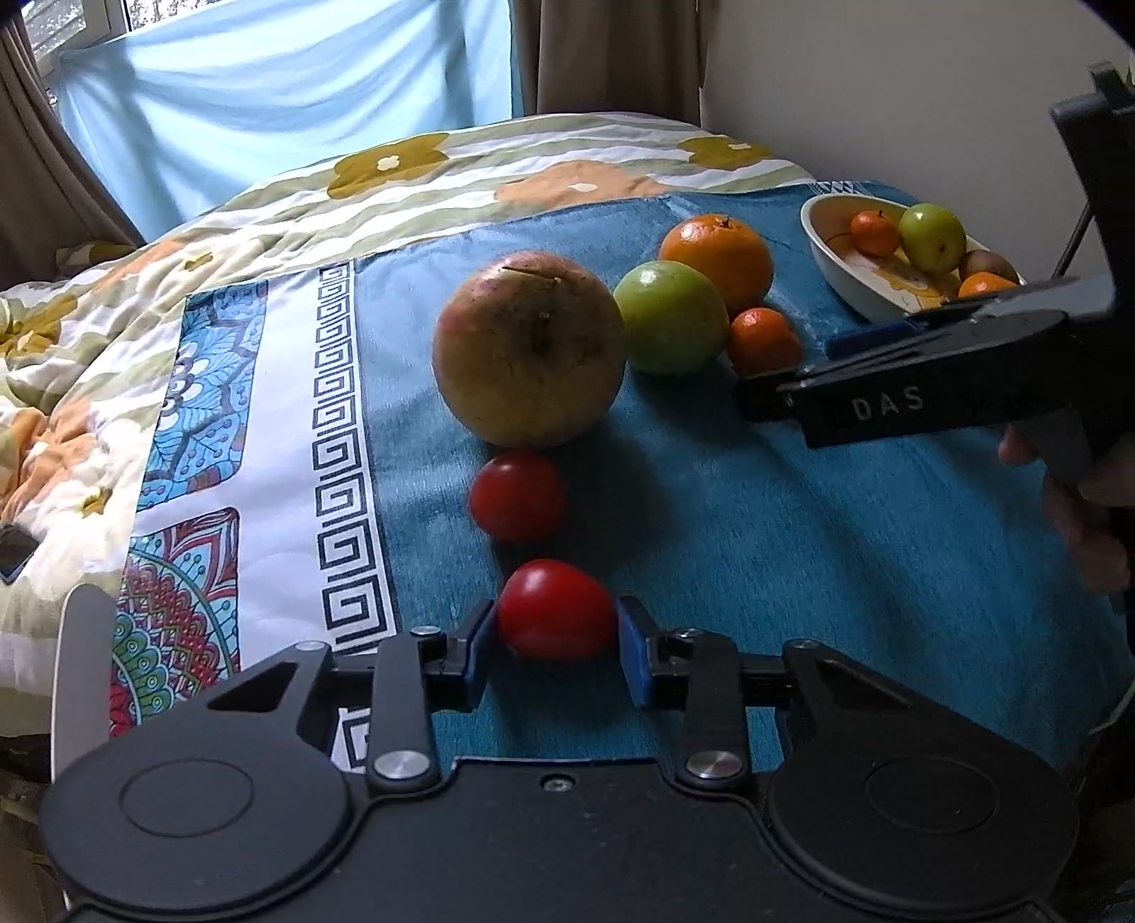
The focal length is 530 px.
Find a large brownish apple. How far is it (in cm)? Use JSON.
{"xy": [529, 348], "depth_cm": 17.1}
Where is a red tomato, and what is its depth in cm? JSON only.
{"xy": [557, 609], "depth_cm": 13.9}
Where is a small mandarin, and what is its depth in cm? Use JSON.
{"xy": [763, 339], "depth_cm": 21.1}
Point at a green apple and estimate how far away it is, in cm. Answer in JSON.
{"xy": [671, 317], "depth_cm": 20.5}
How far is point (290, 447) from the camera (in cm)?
22.1
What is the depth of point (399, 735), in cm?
6.8
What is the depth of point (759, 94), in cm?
99.7
